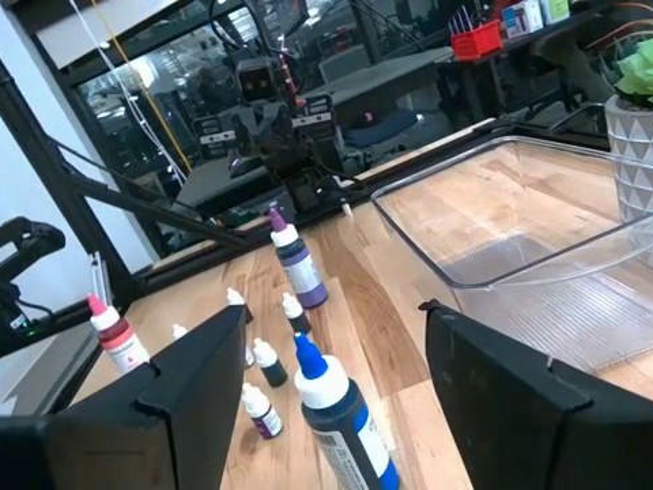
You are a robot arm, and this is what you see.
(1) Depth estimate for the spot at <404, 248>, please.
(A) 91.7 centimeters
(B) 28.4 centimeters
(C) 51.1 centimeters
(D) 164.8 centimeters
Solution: C
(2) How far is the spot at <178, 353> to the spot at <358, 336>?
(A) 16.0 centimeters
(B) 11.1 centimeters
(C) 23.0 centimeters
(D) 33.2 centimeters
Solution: D
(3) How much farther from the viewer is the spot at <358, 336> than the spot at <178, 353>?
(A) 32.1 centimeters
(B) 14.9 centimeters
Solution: A
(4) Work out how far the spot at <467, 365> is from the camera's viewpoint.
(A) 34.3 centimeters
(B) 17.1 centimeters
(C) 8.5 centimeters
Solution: C
